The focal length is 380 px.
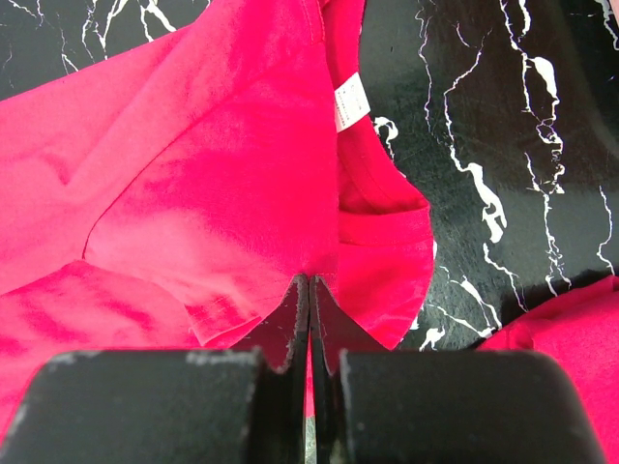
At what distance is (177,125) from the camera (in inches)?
9.33

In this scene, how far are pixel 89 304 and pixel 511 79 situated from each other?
0.32 meters

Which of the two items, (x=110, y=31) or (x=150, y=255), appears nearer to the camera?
(x=150, y=255)

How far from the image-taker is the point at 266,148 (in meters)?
0.23

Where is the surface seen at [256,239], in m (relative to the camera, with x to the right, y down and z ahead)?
(-0.032, 0.002, 0.214)

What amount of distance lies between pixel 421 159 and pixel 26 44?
0.956 feet

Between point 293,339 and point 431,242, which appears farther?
point 431,242

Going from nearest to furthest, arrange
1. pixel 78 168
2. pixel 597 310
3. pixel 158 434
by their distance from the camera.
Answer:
pixel 158 434, pixel 597 310, pixel 78 168

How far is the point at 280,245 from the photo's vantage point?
0.693 feet

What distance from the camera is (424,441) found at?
3.0 centimetres

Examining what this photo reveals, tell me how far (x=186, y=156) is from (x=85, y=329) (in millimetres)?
152

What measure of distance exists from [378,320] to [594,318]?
11.5cm

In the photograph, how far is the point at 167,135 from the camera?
23.9 centimetres

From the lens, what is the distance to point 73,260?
0.27 m

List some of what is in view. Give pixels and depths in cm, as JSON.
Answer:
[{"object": "white neck label", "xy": [347, 101], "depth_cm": 23.6}]

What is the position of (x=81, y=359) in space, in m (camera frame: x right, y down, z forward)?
(-0.021, 0.011, 0.034)

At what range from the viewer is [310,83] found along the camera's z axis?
0.747ft

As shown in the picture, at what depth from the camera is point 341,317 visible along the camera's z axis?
0.10 meters
